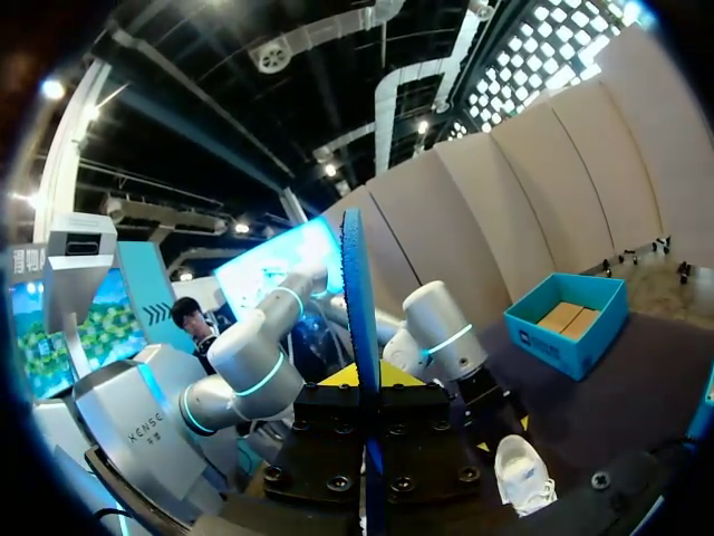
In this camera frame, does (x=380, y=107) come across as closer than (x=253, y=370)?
No

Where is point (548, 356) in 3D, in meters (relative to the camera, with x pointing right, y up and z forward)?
(0.523, -0.243, 0.525)

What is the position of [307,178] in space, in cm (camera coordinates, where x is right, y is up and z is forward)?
(-169.8, 251.6, 559.4)

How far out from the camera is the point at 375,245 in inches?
78.79

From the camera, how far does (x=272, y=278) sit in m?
1.743

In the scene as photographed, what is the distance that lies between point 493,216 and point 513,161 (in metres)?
0.703

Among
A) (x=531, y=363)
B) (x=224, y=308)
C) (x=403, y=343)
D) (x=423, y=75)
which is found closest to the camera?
(x=403, y=343)

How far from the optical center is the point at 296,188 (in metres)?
5.600

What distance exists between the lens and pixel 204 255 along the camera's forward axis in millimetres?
4956

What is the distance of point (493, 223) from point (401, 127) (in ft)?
16.166

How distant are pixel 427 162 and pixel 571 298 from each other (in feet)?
5.114

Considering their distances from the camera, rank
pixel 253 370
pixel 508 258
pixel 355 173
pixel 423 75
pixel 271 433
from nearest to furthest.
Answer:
pixel 253 370 < pixel 271 433 < pixel 508 258 < pixel 423 75 < pixel 355 173

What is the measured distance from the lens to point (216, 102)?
2510 millimetres

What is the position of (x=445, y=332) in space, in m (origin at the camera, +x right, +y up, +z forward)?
(0.129, -0.101, 0.393)

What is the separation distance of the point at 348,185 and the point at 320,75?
362.2 centimetres

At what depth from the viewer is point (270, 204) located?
5.526m

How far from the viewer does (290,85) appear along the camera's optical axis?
308.6cm

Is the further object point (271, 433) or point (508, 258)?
point (508, 258)

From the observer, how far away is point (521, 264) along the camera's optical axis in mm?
1853

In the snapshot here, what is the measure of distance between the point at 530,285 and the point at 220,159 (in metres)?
5.496

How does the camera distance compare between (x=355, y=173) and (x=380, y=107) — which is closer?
(x=380, y=107)

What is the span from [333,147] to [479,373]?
6.022 meters

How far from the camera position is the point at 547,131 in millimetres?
1467
